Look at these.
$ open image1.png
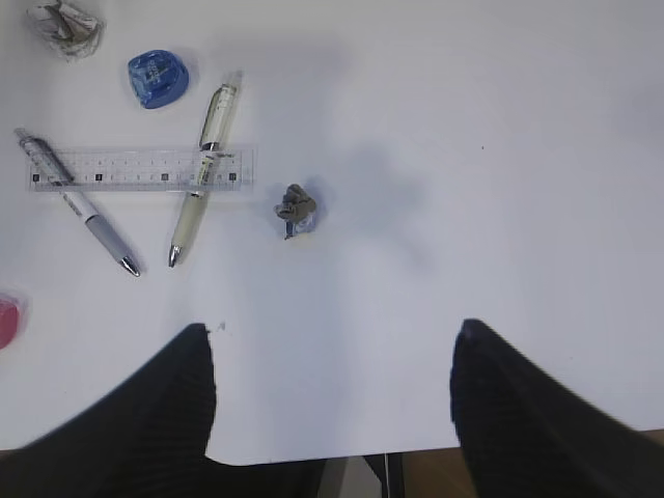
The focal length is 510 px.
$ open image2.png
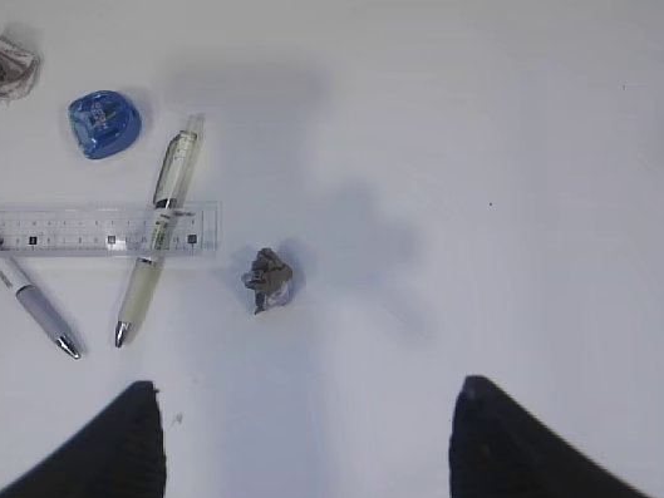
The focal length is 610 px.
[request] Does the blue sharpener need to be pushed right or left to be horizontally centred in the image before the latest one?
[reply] right
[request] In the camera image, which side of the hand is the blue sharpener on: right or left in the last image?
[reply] left
